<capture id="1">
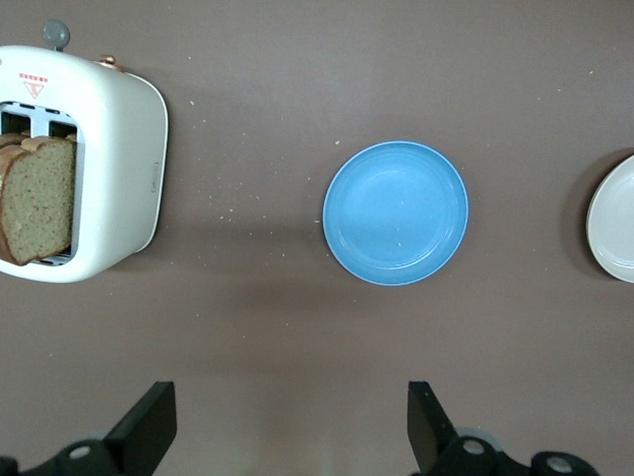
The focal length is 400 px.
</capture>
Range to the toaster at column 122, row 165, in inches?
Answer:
The camera is 15.7 in from the toaster at column 122, row 165.
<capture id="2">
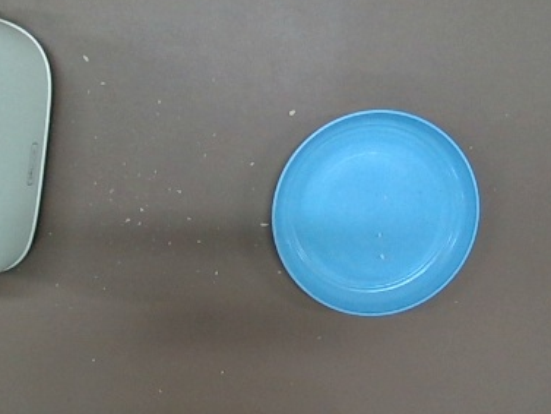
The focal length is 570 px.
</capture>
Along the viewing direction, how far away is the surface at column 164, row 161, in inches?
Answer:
It's 21.4 in away.
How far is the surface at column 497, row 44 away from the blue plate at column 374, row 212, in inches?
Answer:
It comes to 7.7 in.
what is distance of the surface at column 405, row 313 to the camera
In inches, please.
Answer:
Maybe 22.9 in.
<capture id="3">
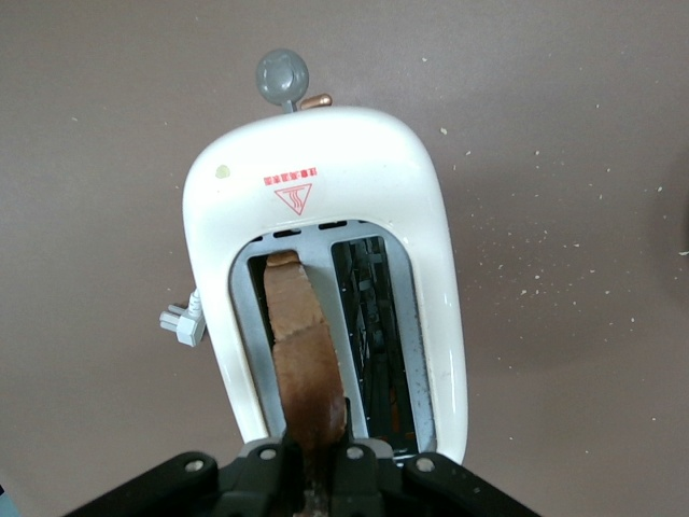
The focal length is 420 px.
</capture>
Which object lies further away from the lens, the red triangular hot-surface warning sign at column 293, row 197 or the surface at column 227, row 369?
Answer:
The surface at column 227, row 369 is deeper.
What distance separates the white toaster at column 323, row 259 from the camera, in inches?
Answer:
Estimated at 7.9 in.
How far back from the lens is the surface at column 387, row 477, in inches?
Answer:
Its depth is about 4.4 in.
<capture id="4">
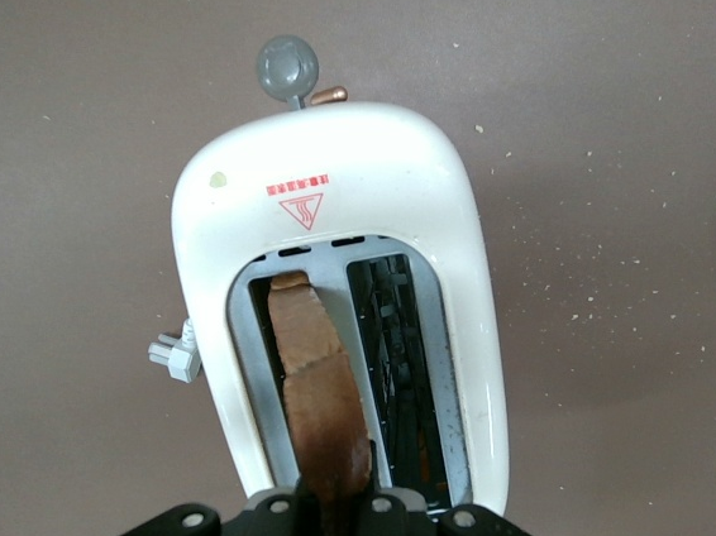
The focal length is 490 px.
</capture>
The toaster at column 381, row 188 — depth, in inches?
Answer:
Around 7.4 in.
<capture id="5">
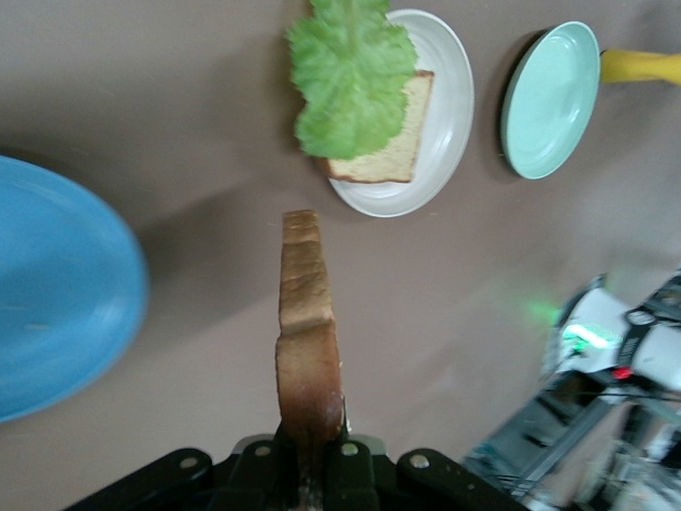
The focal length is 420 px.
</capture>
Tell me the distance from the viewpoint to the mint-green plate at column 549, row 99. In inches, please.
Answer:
Roughly 23.1 in from the viewpoint.
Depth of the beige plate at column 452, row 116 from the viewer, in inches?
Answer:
Close to 19.0 in.
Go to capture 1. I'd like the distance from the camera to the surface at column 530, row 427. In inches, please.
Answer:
25.4 in.
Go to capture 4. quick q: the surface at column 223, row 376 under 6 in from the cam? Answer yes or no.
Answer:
no
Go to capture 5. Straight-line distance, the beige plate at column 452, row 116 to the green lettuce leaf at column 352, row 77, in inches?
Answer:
The distance is about 7.1 in.
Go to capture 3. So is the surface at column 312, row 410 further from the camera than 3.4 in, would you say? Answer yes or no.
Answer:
yes
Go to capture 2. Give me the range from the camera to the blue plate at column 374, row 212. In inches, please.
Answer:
It's 21.8 in away.
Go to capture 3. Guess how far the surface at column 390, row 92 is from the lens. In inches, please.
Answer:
The depth is 12.8 in.
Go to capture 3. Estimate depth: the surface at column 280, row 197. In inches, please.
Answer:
I'd say 7.4 in.
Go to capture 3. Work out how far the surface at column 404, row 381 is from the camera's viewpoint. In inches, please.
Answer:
Its depth is about 8.7 in.
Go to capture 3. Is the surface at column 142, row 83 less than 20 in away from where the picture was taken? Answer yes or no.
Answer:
yes
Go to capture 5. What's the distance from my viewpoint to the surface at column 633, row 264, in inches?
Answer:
About 42.4 in from the camera.
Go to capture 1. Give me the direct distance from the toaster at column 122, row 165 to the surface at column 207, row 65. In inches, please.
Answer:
roughly 7.5 in
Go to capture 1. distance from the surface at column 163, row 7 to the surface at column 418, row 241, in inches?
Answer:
17.6 in
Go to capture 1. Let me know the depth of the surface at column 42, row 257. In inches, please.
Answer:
Somewhere near 14.3 in.
